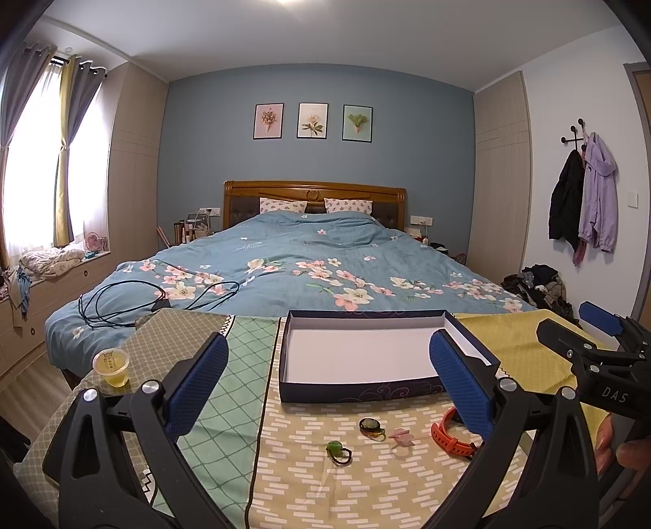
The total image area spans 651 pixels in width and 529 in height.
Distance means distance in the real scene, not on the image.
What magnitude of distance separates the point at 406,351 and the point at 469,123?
2.95 m

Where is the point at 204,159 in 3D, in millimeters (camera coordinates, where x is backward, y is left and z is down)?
(-2277, 1312, -1095)

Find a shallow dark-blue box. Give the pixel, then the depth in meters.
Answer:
(358, 390), 0.251 meters

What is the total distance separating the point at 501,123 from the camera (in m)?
1.74

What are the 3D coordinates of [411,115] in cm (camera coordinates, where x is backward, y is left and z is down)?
(-221.2, -88.4, -154.8)

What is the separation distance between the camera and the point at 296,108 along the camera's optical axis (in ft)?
7.15

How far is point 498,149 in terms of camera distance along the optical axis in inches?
73.86

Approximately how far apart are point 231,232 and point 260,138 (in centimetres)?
120.3

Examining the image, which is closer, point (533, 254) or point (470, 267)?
point (533, 254)

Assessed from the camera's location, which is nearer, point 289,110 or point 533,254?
point 533,254

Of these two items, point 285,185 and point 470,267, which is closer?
point 285,185

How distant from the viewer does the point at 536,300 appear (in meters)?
1.22

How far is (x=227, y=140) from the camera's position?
2.24 metres

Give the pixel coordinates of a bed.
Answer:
(305, 260)

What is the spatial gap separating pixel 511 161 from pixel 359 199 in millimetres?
1558

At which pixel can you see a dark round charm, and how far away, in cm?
[371, 427], 21.1 cm

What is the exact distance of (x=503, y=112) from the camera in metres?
1.68

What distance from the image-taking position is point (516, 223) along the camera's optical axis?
173.8 cm

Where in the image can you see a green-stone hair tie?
(337,450)

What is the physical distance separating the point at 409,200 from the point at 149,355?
2.55 metres

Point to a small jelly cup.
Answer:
(111, 366)

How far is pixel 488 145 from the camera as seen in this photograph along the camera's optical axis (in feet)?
6.67
